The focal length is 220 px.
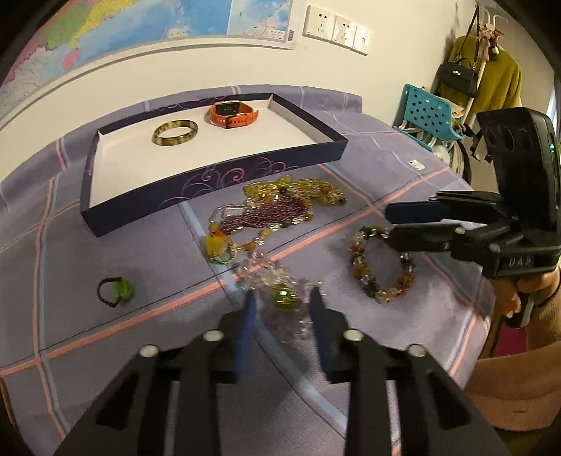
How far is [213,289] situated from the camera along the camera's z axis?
0.426 feet

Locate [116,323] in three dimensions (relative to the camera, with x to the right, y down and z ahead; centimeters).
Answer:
(-10.5, 5.2, 10.0)

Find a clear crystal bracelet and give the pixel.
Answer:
(276,284)

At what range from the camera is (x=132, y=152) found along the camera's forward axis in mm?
205

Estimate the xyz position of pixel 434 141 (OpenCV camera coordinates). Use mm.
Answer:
(632, -414, 644)

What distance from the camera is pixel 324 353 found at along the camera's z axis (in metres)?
0.075

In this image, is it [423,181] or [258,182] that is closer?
[258,182]

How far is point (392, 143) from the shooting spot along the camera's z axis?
1.182 feet

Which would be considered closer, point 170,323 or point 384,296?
point 170,323

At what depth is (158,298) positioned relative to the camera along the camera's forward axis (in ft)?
0.389

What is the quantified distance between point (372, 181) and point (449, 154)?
3.278 feet

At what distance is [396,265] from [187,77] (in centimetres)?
42.3

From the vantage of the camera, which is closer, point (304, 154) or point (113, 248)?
point (113, 248)

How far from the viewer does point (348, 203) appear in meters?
0.206

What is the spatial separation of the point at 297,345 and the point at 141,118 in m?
0.336

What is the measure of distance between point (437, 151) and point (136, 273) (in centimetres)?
104.0

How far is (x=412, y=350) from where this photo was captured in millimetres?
63

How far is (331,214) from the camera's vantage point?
0.192m
